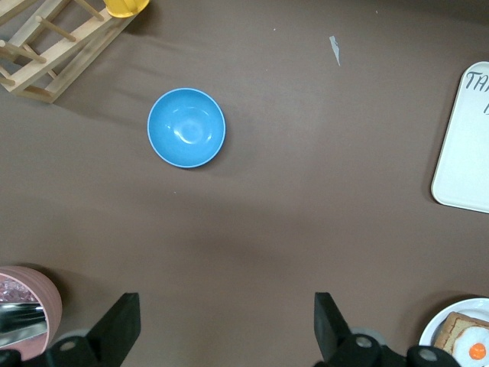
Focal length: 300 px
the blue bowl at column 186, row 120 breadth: 0.13m.
